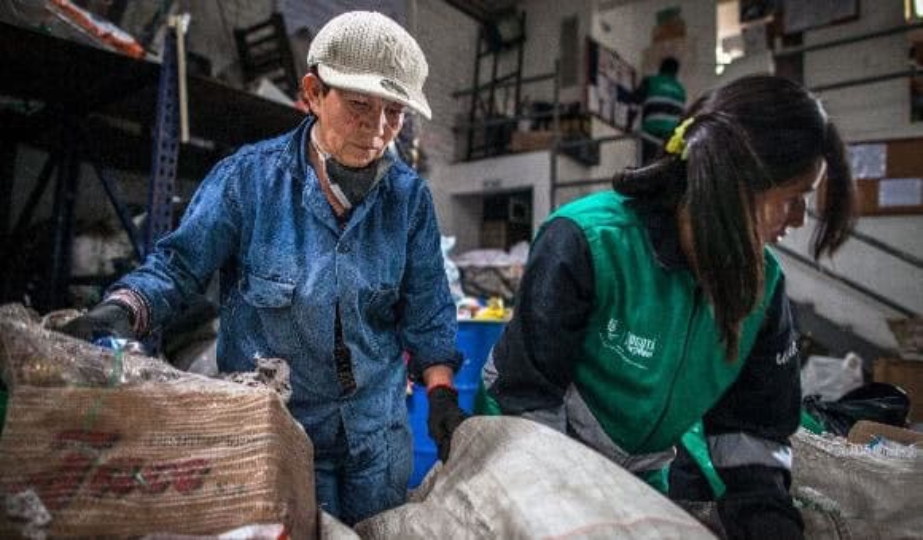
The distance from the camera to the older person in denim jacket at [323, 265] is 133.6 centimetres.
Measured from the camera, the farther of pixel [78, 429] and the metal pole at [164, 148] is the metal pole at [164, 148].
